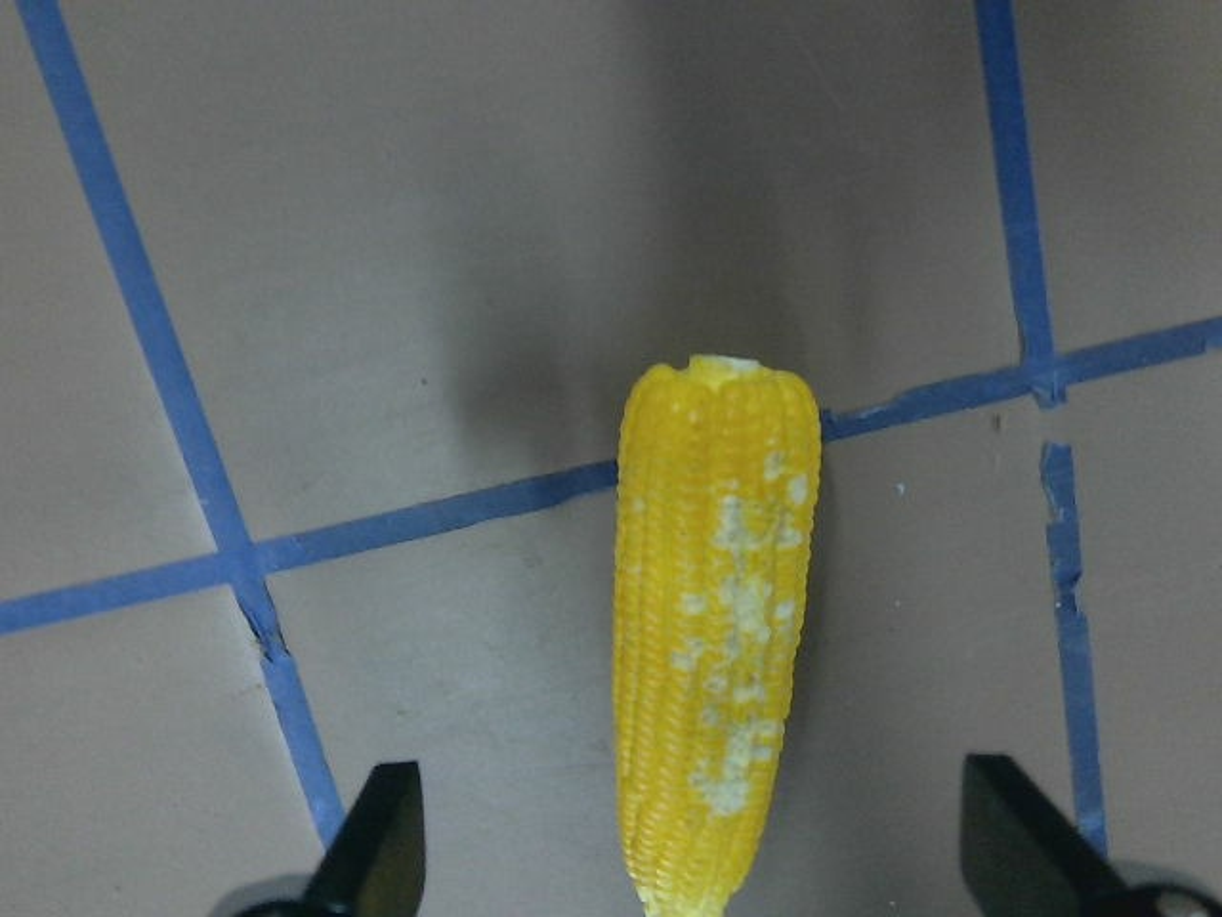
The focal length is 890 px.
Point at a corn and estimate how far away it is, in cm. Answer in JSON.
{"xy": [718, 438], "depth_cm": 20.9}
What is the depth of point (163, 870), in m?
0.279
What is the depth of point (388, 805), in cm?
12.9
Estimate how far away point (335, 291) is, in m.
0.240
